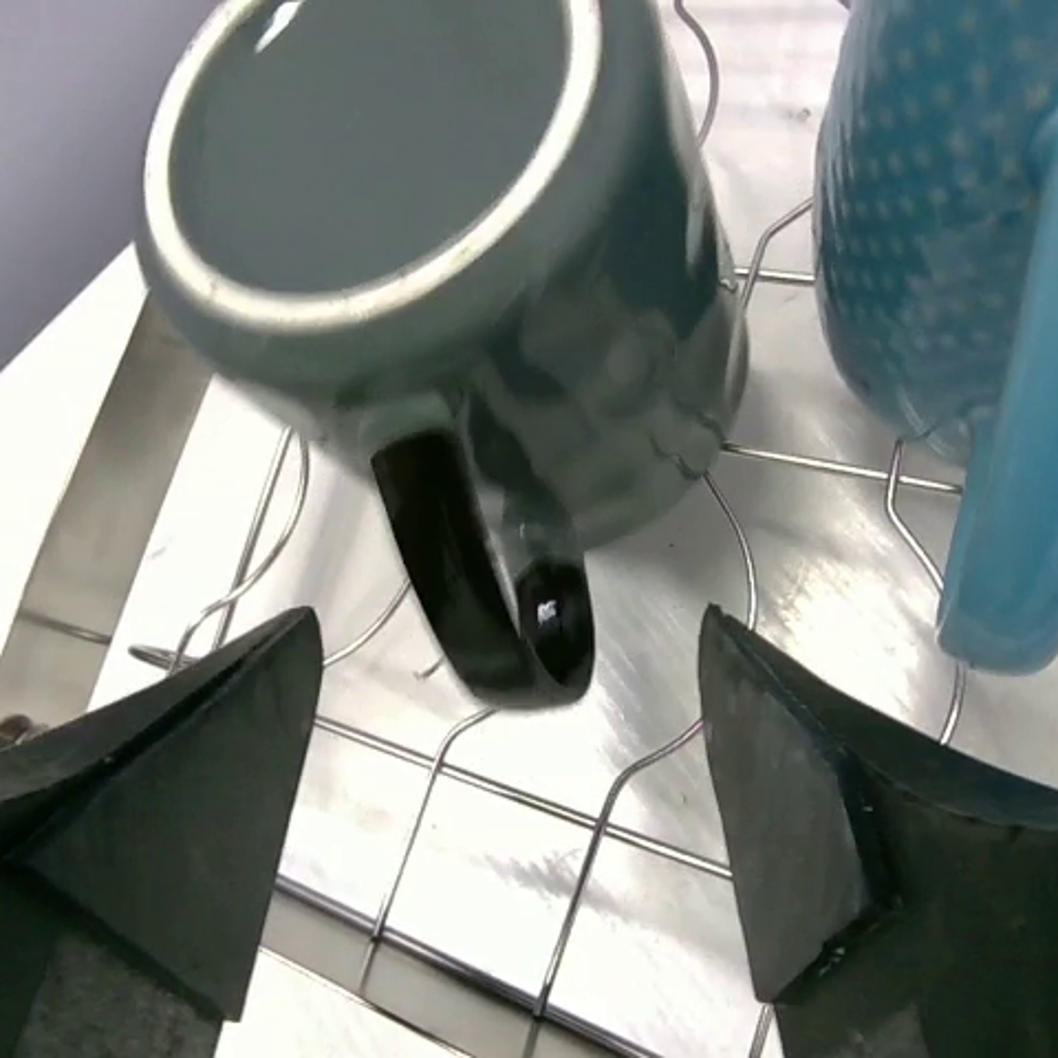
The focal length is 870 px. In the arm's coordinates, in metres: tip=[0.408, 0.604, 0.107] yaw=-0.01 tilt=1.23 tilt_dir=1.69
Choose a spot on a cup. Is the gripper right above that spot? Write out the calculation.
Cup: at (433, 225)
Spot straight below the gripper: (504, 632)
Gap right in the image ~ 0.013 m, ignoring height (the point only appears left of the landing spot because of the viewpoint)
Gap up in the image ~ 0.039 m
Image right, in the arm's axes = (cos(yaw), sin(yaw)) = (cos(-0.01), sin(-0.01)) = (1.000, -0.010)
Image up, in the arm's axes = (-sin(yaw), cos(yaw)) = (0.010, 1.000)
Move = gap right * image right + gap up * image up = 0.013 * (1.000, -0.010) + 0.039 * (0.010, 1.000) = (0.013, 0.039) m
Goal = tip + move = (0.408, 0.604) + (0.013, 0.039) = (0.421, 0.643) m
Distance to move = sqrt(0.013**2 + 0.039**2) = 0.041 m
Lined up (within 0.02 m)? 0.041 >= 0.02, so no
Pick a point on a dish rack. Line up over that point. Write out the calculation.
Dish rack: at (505, 880)
Spot straight below the gripper: (504, 632)
Gap right in the image ~ -0.034 m
Gap up in the image ~ -0.044 m
Image right, in the arm's axes = (cos(yaw), sin(yaw)) = (cos(-0.01), sin(-0.01)) = (1.000, -0.010)
Image up, in the arm's axes = (-sin(yaw), cos(yaw)) = (0.010, 1.000)
Move = gap right * image right + gap up * image up = -0.034 * (1.000, -0.010) + (-0.044) * (0.010, 1.000) = (-0.034, -0.044) m
Goal = tip + move = (0.408, 0.604) + (-0.034, -0.044) = (0.374, 0.560) m
Distance to move = sqrt((-0.034)**2 + (-0.044)**2) = 0.056 m
Already lined up (within 0.02 m)? 0.056 >= 0.02, so no
